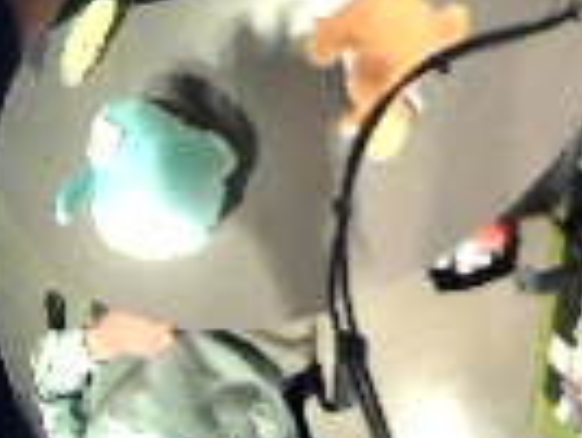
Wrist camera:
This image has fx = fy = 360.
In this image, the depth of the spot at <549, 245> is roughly 58.7 in.
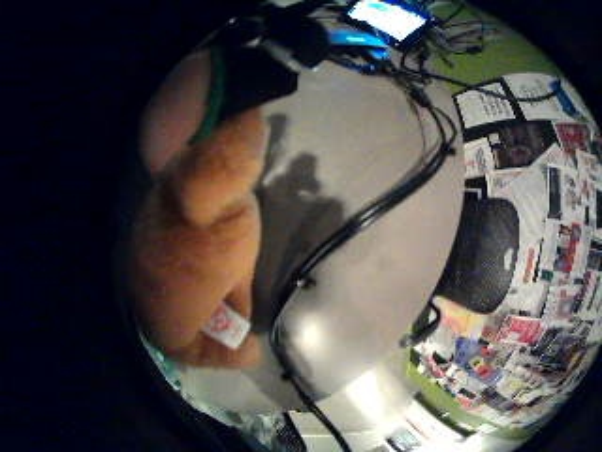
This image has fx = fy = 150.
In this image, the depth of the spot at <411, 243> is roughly 6.2 in.
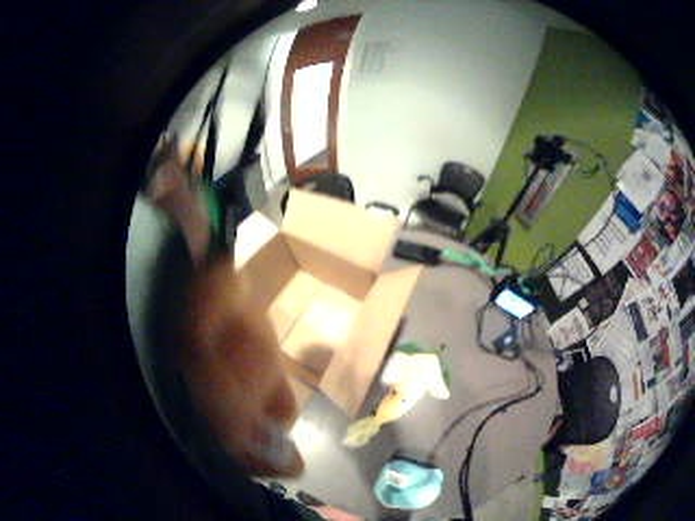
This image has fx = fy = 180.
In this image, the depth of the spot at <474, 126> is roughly 41.9 in.
